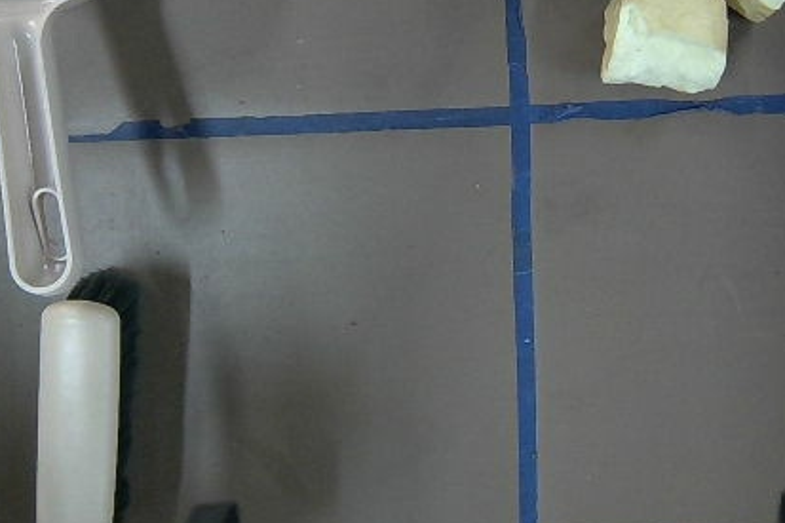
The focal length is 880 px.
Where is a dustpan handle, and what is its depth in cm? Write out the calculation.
Location: (29, 132)
Opposite edges: (9, 20), (52, 294)
Size in the image = sqrt((52 - 9)**2 + (294 - 20)**2) = 277 px
Real size ~ 12.8 cm
Depth = focal length * real size / size in the image = 880 * 12.8 / 277 = 40.7 cm
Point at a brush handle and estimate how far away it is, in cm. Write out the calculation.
Location: (80, 331)
Opposite edges: (39, 469), (115, 470)
Size in the image = sqrt((115 - 39)**2 + (470 - 469)**2) = 76 px
Real size ~ 3.7 cm
Depth = focal length * real size / size in the image = 880 * 3.7 / 76 = 42.8 cm
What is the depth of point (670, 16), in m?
0.411
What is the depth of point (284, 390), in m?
0.486
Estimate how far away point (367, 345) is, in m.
0.481
